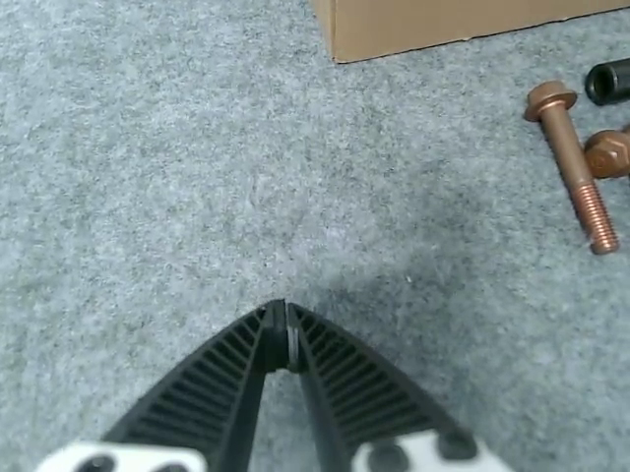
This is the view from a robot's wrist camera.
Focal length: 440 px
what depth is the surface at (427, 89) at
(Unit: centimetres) 21.1
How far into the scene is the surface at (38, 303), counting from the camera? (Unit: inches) 6.8
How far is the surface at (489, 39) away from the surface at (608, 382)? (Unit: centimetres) 16.4
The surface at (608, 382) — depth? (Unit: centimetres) 15.7
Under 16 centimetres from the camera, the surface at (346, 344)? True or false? true
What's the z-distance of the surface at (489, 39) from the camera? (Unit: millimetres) 222
